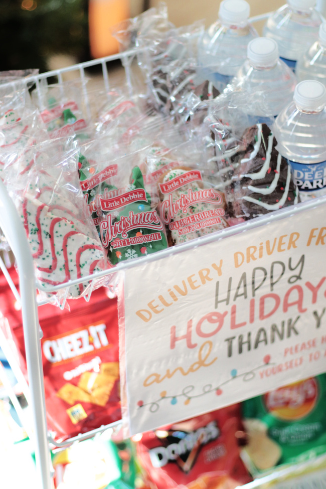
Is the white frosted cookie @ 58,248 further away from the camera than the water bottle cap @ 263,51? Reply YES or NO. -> NO
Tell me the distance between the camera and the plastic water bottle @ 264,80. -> 64.6 centimetres
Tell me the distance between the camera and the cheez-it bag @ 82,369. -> 66.2 centimetres
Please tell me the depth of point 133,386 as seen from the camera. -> 60.6 centimetres
